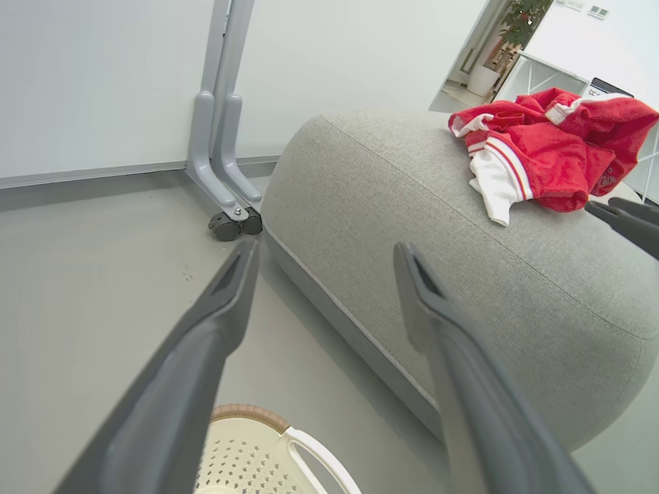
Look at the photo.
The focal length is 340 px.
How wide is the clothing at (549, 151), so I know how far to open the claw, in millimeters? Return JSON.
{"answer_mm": 211}
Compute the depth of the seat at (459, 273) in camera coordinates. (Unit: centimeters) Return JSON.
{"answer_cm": 38.2}
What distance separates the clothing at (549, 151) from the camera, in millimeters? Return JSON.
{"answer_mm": 396}
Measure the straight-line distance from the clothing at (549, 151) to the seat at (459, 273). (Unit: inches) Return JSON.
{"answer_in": 7.3}
